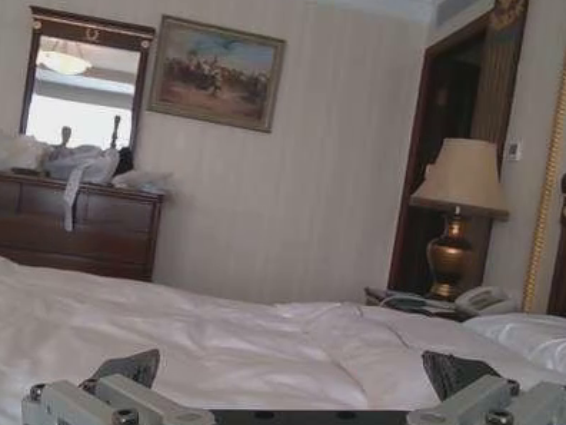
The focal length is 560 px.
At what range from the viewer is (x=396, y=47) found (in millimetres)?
3852

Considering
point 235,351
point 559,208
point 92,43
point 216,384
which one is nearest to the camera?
point 216,384

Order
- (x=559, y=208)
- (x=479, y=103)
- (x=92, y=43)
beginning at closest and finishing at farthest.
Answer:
1. (x=559, y=208)
2. (x=479, y=103)
3. (x=92, y=43)

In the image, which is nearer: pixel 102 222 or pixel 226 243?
pixel 102 222

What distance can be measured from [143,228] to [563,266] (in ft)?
6.898

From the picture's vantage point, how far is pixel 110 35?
11.420ft

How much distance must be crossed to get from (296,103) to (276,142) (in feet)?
0.949

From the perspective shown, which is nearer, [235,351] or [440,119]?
[235,351]

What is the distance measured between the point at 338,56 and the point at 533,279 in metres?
2.087

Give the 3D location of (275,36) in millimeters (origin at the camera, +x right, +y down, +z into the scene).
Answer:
(-54, -1150, 3706)

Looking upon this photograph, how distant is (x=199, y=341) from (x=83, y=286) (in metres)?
0.483

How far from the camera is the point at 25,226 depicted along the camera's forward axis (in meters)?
3.014

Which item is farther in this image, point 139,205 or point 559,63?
point 139,205

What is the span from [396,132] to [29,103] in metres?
2.385

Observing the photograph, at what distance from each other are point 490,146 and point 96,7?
253.5 centimetres

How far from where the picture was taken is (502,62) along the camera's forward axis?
280.5 cm

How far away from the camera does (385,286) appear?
3.888 meters

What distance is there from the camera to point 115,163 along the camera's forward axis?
320.8 centimetres

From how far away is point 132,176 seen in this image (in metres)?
3.190

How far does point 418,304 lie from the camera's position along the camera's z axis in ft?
7.665

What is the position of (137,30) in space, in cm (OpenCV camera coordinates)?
(-90.5, -113.0, 349.0)

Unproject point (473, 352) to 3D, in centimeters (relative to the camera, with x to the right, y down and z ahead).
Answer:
(41.0, 30.3, 120.5)

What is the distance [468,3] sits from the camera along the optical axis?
333.1 centimetres
